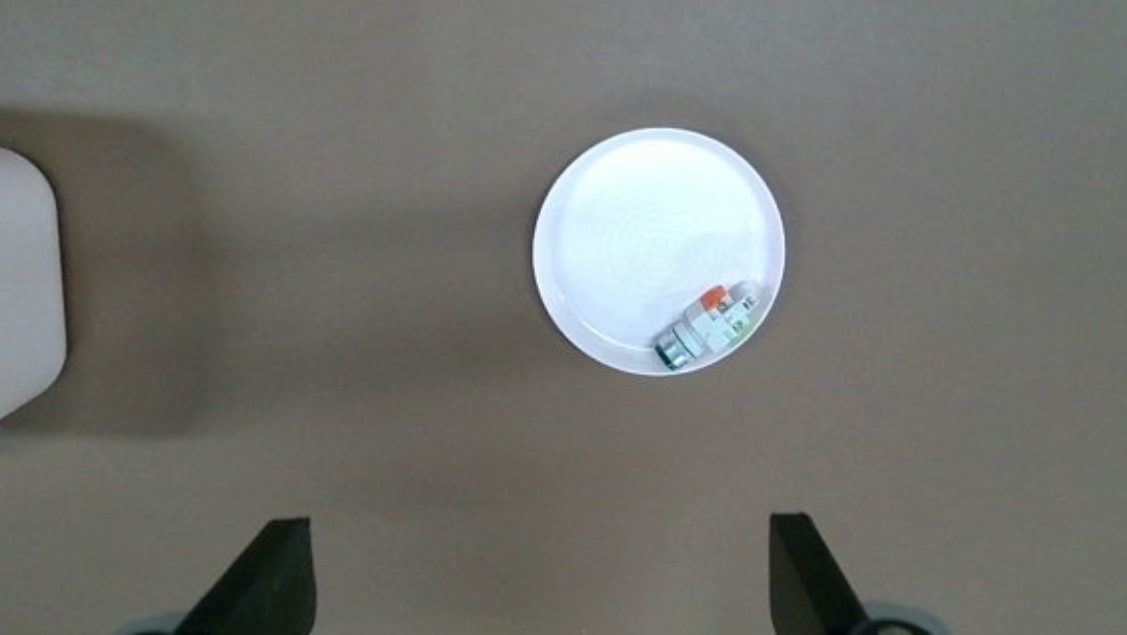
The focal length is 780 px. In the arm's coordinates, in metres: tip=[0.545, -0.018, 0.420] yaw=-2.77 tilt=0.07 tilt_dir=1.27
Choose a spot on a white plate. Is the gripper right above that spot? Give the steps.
White plate: pixel (639, 245)
Spot straight below the gripper: (596, 232)
Gap right in the image ≈ 0.032 m
Gap up in the image ≈ -0.009 m
Image right, in the arm's axes = (cos(yaw), sin(yaw)) = (cos(-2.77), sin(-2.77)) = (-0.932, -0.363)
Image up, in the arm's axes = (-sin(yaw), cos(yaw)) = (0.363, -0.932)
Move = gap right × image right + gap up × image up = 0.032 × (-0.932, -0.363) + (-0.009) × (0.363, -0.932) = (-0.033, -0.003) m
Target = tip + move = (0.545, -0.018) + (-0.033, -0.003) = (0.512, -0.021) m
Length of the move = √((-0.033)² + (-0.003)²) = 0.033 m
Lined up (within 0.02 m)? 0.033 ≥ 0.02, so no
